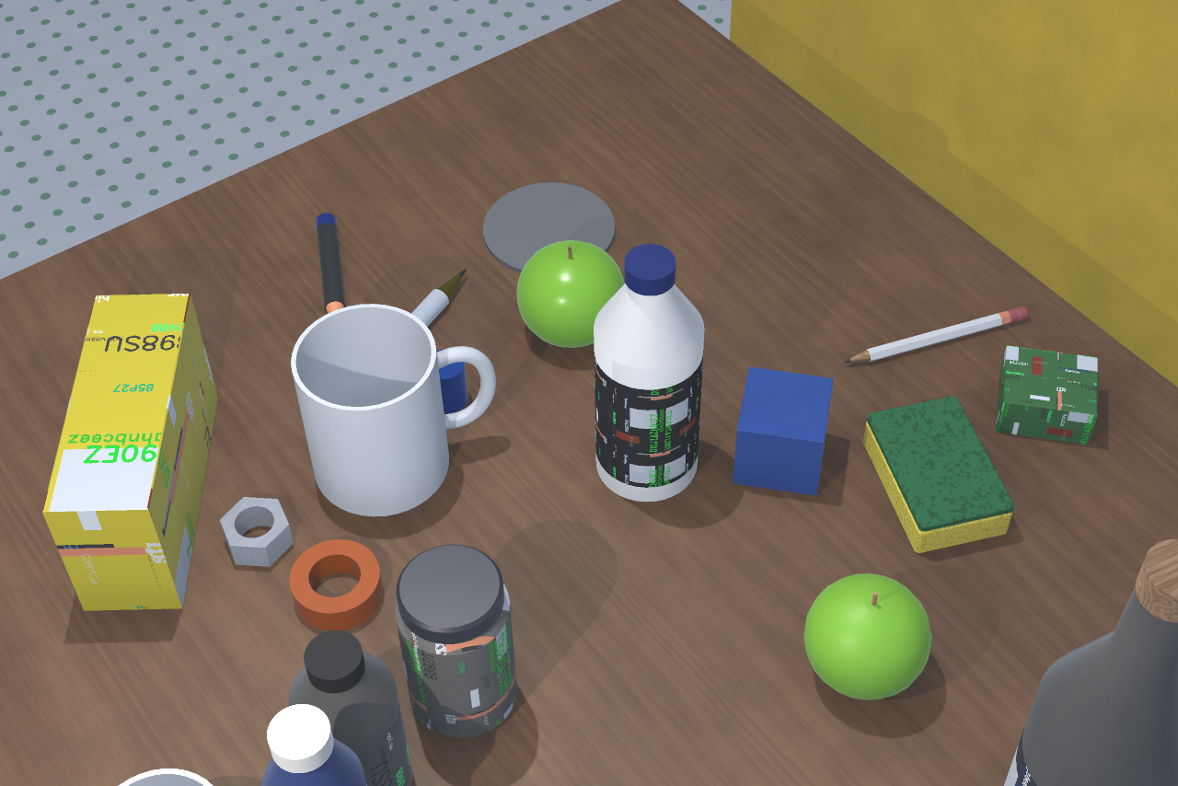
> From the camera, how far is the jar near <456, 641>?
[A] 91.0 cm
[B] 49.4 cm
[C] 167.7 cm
[A] 91.0 cm
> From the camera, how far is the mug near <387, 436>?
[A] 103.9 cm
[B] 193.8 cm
[A] 103.9 cm
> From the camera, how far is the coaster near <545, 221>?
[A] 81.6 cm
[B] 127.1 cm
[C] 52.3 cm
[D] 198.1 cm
[B] 127.1 cm
